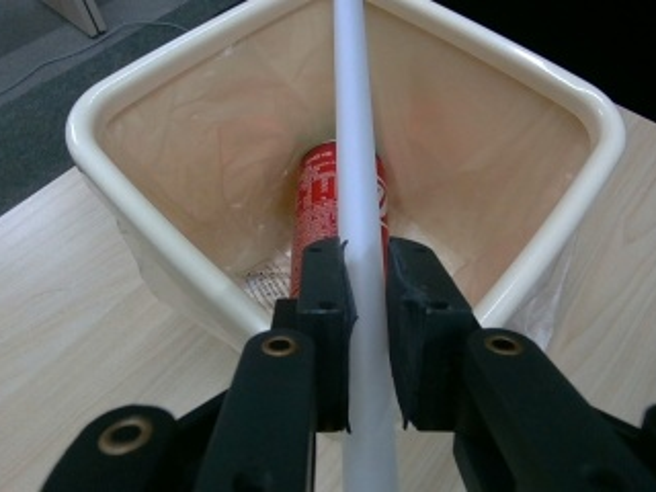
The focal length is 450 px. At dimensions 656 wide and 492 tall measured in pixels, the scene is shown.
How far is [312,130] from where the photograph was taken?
10.37 inches

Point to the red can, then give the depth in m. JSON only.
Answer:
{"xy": [318, 206], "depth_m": 0.246}

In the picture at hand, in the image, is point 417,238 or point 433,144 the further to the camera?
point 417,238

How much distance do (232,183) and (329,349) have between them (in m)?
0.18

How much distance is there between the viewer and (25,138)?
120.4 cm

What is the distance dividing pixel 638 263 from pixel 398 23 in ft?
0.76

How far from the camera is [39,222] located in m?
0.31

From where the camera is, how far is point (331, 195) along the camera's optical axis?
0.25m

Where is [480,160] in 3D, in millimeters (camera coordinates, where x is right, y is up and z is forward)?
(79, 44, 228)

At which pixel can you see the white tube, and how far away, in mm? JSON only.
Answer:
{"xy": [359, 185], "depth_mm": 115}

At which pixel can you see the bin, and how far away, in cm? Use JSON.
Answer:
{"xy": [552, 236], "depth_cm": 13.6}

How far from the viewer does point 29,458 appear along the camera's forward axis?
0.24 m

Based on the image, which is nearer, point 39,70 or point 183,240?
point 183,240

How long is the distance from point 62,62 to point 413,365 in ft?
5.36

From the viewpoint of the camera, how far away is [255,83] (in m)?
0.21

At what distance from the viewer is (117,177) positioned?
0.14 meters

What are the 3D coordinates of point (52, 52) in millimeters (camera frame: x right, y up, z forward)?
(-861, 606, 1385)

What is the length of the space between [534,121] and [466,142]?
0.131 feet

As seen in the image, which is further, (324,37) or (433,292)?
(324,37)

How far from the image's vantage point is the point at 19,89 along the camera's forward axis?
4.270ft
